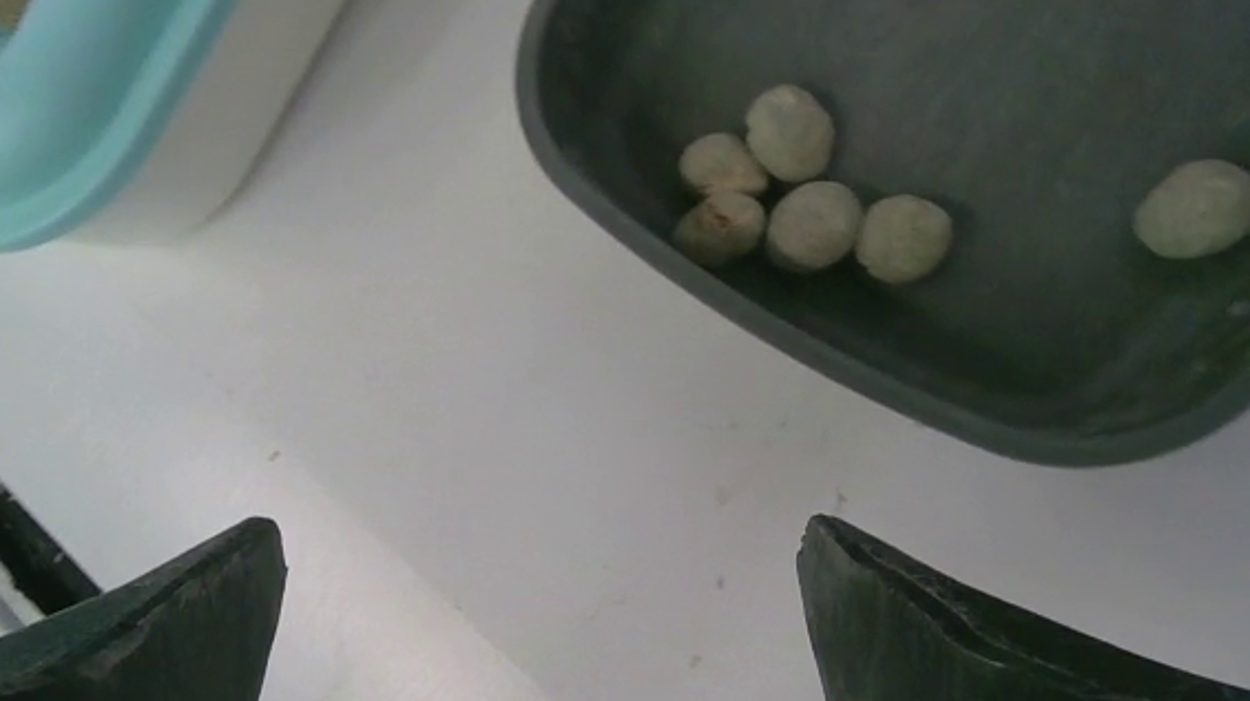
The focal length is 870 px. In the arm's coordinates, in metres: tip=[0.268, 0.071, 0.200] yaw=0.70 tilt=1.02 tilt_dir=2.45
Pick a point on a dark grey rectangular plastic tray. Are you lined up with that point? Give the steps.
Dark grey rectangular plastic tray: pixel (985, 18)
Spot straight below the gripper: (681, 530)
Gap right in the image: about 0.117 m
Gap up in the image: about 0.187 m
Image right, in the arm's axes = (cos(yaw), sin(yaw)) = (cos(0.70), sin(0.70)) = (0.765, 0.644)
Image up, in the arm's axes = (-sin(yaw), cos(yaw)) = (-0.644, 0.765)
Move = gap right * image right + gap up * image up = 0.117 * (0.765, 0.644) + 0.187 * (-0.644, 0.765) = (-0.031, 0.218) m
New position = tip + move = (0.268, 0.071) + (-0.031, 0.218) = (0.237, 0.289) m
Distance to move = sqrt((-0.031)^2 + 0.218^2) = 0.220 m
Lined up (within 0.02 m)? 0.220 >= 0.02, so no
